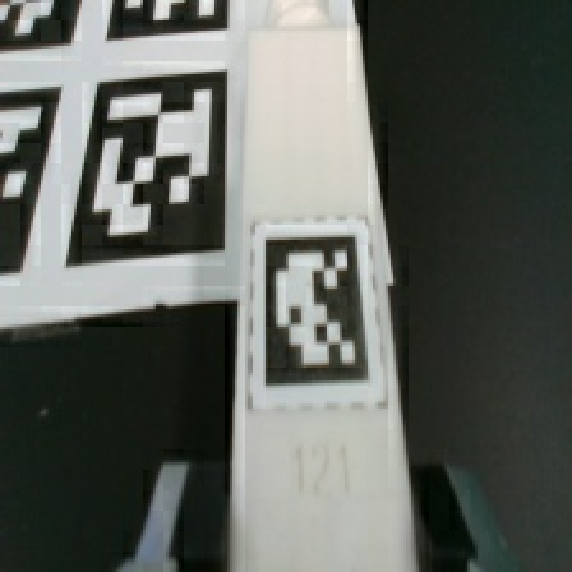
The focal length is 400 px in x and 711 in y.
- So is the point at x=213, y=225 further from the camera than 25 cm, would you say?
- no
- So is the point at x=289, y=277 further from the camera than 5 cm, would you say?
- yes
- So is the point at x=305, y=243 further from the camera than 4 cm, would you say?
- yes
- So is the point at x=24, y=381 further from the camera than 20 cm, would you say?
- no
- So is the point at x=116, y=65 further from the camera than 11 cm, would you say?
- yes
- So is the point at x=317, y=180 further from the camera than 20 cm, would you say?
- no
